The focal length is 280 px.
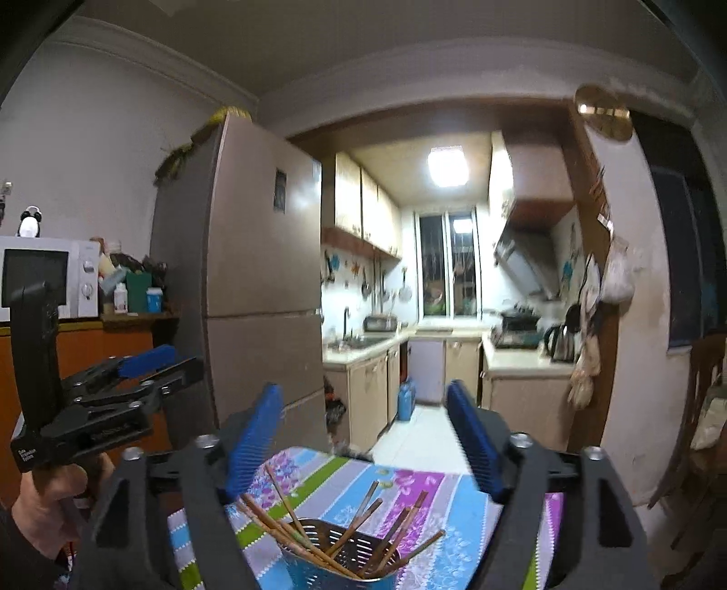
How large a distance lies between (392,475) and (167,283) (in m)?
0.991

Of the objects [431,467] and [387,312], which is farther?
[387,312]

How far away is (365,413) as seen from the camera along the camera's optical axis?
1.827m

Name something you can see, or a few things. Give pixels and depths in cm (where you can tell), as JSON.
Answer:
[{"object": "table", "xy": [436, 490], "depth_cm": 50.9}, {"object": "wooden chair", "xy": [695, 409]}, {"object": "microwave", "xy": [46, 277]}, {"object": "tall fridge", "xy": [255, 282], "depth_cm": 87.5}, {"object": "perforated metal utensil holder", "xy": [339, 552]}]

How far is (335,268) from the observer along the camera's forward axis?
2.645 m

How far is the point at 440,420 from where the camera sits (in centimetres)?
247.1

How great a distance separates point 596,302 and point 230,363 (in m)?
1.427

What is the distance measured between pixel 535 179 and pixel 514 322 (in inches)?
40.14

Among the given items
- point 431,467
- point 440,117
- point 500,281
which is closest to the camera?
point 440,117

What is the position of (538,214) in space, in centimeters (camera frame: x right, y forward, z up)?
(109.6, 141.8, 58.9)

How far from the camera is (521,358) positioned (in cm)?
146.1

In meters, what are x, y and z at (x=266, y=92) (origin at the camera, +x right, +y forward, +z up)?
(-0.640, 1.373, 1.455)

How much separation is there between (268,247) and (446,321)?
109.25 inches

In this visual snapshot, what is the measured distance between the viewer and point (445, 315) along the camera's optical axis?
3372mm

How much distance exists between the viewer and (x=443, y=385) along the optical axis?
2.797 meters

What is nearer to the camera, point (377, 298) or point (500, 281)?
point (500, 281)

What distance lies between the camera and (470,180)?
8.088 feet

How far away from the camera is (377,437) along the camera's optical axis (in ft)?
7.236
